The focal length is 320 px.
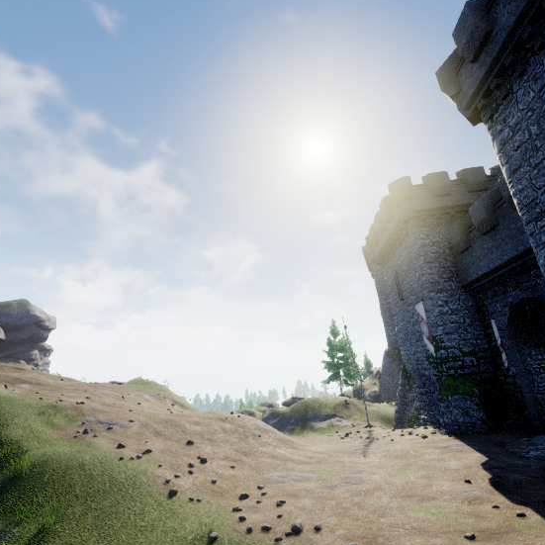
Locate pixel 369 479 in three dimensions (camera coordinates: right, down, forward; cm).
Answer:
(356, 756, 1189)

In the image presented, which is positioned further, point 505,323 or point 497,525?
point 505,323

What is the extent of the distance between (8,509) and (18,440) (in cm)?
453

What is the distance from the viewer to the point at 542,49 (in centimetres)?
1028

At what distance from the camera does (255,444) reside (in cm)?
1611

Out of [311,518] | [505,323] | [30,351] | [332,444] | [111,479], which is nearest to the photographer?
[311,518]

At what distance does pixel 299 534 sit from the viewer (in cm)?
816

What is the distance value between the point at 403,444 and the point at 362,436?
6193 millimetres

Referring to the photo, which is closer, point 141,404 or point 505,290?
point 505,290

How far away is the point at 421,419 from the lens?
2358cm

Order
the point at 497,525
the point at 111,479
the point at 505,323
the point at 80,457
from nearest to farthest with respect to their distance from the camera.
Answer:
the point at 497,525 < the point at 111,479 < the point at 80,457 < the point at 505,323

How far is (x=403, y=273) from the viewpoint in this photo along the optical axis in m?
26.5

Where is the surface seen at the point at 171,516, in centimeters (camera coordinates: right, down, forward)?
(-295, 711, 945)

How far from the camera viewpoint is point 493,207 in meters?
17.3

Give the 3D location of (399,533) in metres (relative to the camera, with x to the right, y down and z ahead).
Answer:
(2.99, 6.16, 7.71)

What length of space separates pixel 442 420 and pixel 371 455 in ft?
22.1

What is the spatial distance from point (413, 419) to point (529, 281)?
47.3 feet

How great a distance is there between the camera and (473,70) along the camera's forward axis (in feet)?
43.3

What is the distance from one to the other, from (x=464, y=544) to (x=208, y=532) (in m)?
6.20

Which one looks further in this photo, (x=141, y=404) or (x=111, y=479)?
(x=141, y=404)

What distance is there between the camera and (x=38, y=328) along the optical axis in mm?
74841

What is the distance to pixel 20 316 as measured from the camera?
71.8 m

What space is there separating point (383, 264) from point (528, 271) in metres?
16.0
